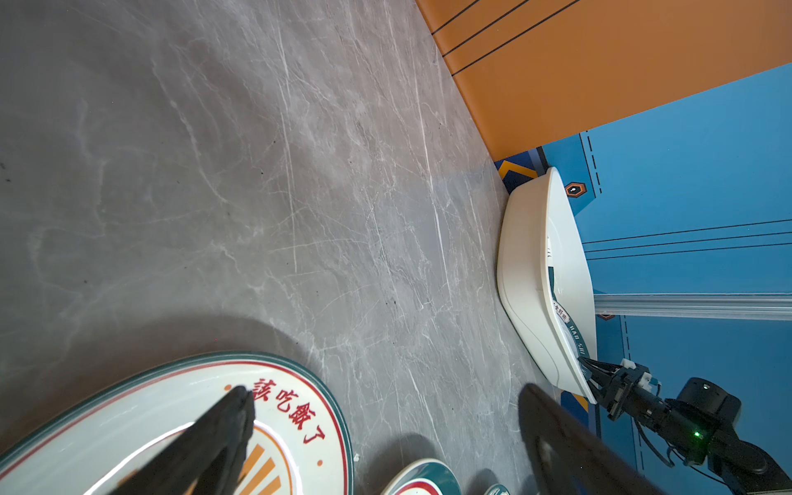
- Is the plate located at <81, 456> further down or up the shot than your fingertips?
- down
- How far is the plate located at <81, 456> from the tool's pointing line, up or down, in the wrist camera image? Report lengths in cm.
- 4.0 centimetres down
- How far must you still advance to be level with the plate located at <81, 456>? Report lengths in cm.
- 0.7 centimetres
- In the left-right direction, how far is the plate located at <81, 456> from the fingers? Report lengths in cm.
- 12.8 centimetres to the left
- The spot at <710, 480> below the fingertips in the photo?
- yes
